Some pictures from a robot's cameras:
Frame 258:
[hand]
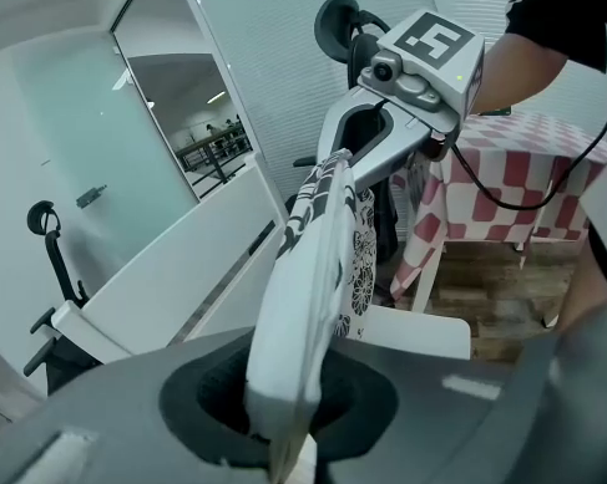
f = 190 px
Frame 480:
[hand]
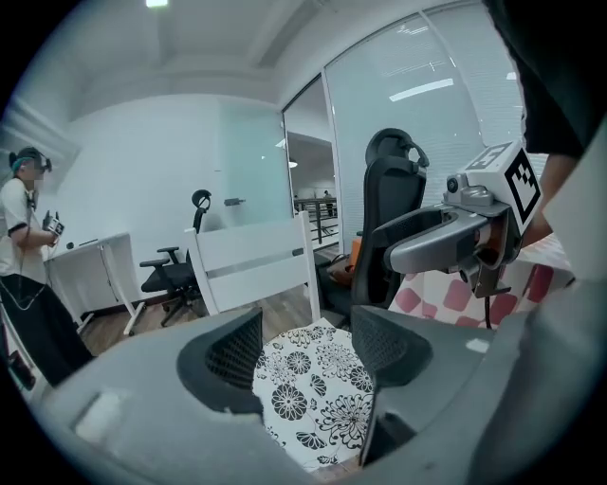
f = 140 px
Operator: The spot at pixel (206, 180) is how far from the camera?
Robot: Roughly 1369mm.
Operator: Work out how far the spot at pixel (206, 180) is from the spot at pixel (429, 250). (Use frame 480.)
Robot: Roughly 1903mm.
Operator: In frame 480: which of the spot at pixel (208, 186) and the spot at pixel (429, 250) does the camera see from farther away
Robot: The spot at pixel (208, 186).
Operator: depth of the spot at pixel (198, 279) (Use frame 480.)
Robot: Roughly 314mm.
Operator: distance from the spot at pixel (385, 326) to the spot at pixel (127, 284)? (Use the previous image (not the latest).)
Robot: Roughly 510mm.
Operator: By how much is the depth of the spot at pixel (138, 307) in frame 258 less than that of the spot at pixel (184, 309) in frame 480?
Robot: 1001mm.
